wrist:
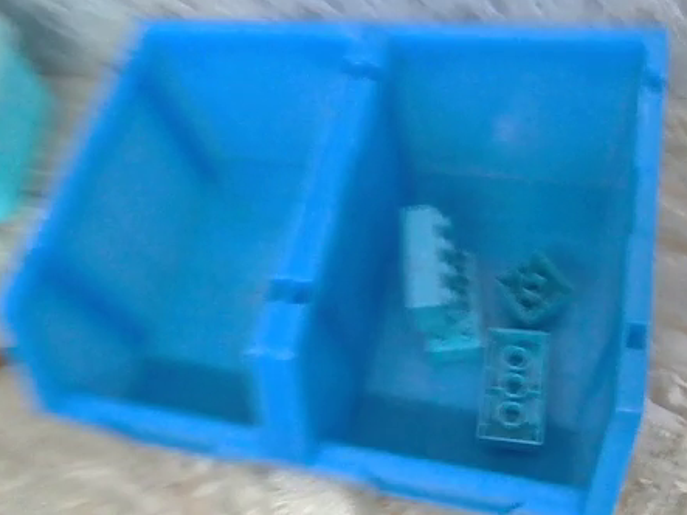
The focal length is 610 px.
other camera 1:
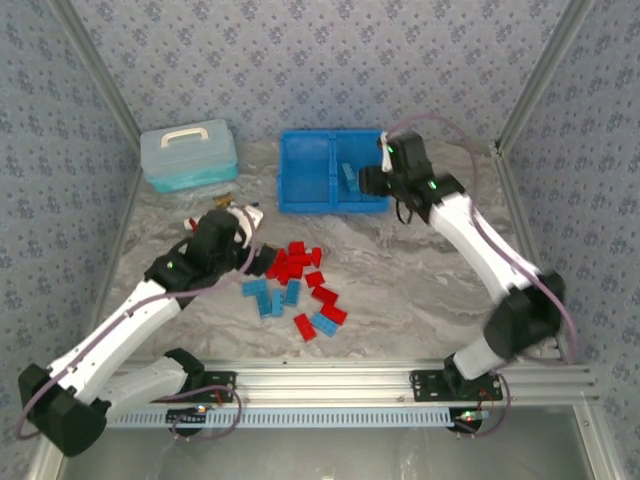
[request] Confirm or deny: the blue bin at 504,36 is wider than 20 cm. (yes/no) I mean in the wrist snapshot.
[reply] Yes.
